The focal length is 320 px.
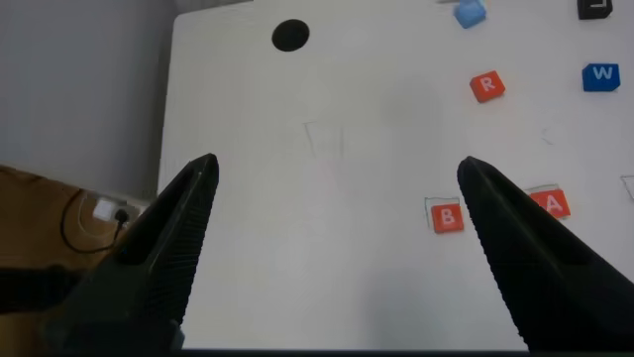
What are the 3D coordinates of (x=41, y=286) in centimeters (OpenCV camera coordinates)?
(-102.4, 41.2, 120.0)

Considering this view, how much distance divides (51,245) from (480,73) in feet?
5.316

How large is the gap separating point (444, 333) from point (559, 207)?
18.7 cm

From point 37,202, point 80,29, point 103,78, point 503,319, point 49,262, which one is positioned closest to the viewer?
point 503,319

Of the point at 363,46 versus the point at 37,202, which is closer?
the point at 363,46

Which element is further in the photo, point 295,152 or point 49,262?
point 49,262

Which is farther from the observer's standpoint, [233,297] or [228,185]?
[228,185]

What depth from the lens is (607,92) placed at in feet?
1.270

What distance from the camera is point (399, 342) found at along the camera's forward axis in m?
0.350

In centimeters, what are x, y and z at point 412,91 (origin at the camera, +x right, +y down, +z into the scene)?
(13.7, -11.5, 43.1)

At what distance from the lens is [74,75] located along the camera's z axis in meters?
0.405

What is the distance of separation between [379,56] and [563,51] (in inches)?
9.17

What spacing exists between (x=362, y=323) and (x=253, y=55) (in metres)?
0.406

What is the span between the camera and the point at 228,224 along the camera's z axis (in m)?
0.423

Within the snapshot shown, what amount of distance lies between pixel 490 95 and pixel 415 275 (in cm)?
24.1

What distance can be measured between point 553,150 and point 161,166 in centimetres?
51.5

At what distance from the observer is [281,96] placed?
18.26 inches

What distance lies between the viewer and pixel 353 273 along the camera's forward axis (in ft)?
1.243

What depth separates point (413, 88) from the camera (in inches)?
16.99

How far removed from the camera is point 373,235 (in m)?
0.388

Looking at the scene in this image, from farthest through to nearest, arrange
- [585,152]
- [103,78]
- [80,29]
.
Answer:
[103,78] → [80,29] → [585,152]

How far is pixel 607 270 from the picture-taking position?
0.074 m

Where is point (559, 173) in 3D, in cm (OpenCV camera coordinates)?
(29.1, -0.5, 37.1)
